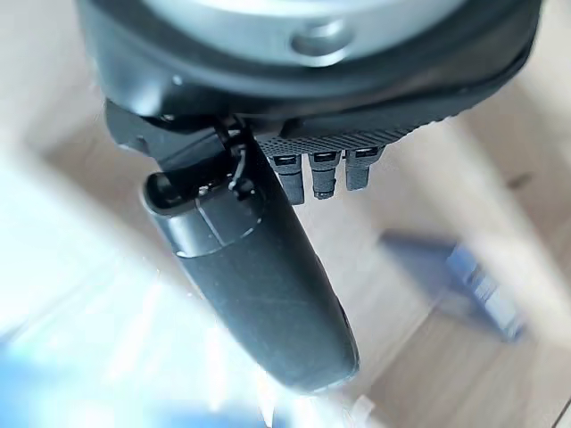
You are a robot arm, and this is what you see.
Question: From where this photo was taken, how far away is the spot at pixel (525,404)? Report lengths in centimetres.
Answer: 46.7 cm.

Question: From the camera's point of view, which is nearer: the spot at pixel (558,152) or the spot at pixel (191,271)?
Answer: The spot at pixel (191,271).

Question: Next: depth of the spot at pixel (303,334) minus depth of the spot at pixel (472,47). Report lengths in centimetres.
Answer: 2.6 cm.

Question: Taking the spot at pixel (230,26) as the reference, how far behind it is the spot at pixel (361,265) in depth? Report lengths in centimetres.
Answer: 60.9 cm.

